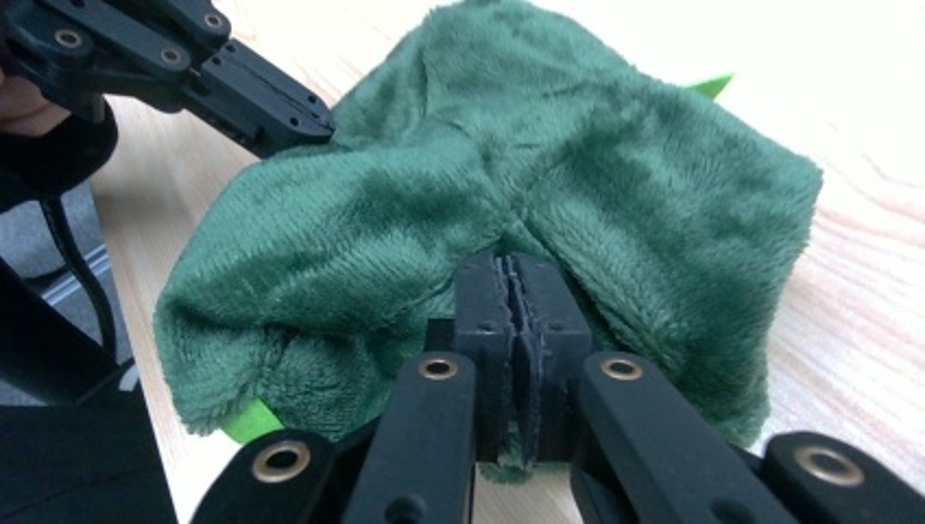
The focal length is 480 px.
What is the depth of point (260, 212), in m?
0.094
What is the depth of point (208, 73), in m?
0.134
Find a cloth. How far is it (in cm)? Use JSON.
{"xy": [515, 147], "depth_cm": 10.9}
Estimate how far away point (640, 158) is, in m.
0.102
